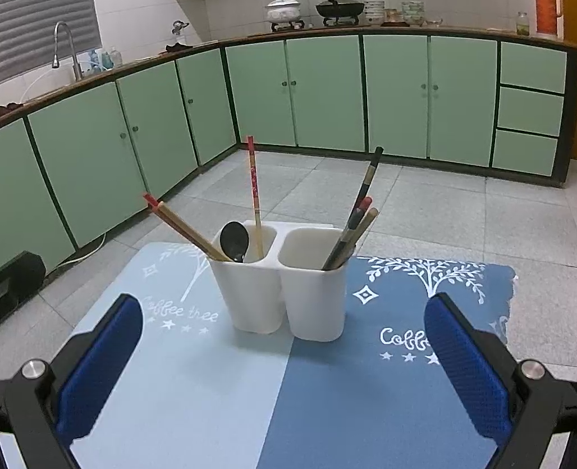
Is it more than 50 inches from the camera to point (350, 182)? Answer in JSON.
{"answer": true}
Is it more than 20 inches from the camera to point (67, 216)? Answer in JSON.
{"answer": true}
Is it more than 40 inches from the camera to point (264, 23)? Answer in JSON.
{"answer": true}
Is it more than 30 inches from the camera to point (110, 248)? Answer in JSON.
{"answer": true}
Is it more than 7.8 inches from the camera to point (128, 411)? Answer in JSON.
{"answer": true}
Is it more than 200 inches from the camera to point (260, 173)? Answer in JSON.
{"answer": false}
